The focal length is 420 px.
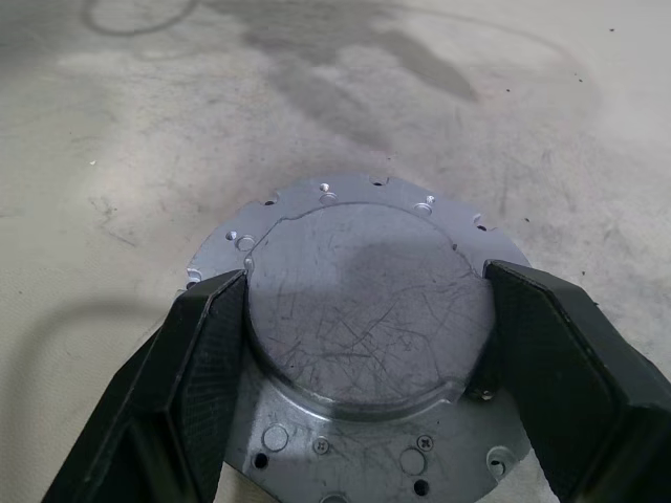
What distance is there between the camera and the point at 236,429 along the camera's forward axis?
3.30 inches

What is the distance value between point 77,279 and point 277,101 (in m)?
0.120

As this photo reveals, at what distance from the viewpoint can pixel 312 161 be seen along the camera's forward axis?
0.177 meters

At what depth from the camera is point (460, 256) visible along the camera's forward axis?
106 mm

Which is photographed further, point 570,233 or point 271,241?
point 570,233

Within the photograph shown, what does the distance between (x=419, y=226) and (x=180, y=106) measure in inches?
5.36

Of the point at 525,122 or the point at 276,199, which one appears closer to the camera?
the point at 276,199

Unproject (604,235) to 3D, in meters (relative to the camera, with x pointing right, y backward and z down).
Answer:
(0.113, -0.167, -0.007)

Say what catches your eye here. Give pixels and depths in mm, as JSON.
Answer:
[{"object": "lid", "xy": [362, 303], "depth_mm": 95}, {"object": "motor housing", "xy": [358, 346], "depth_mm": 89}]

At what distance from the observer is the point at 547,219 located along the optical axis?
0.559 ft

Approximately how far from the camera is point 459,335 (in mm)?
91

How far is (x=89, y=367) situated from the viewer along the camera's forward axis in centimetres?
11.8

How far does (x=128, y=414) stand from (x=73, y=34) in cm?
23.8

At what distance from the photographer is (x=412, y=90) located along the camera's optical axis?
21.6cm

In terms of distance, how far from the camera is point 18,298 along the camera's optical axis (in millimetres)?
128

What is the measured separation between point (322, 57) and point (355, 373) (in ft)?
0.634

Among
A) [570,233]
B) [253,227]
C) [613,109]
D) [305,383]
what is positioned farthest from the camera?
[613,109]

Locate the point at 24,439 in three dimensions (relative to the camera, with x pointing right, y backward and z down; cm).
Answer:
(-8.0, -10.6, 4.9)
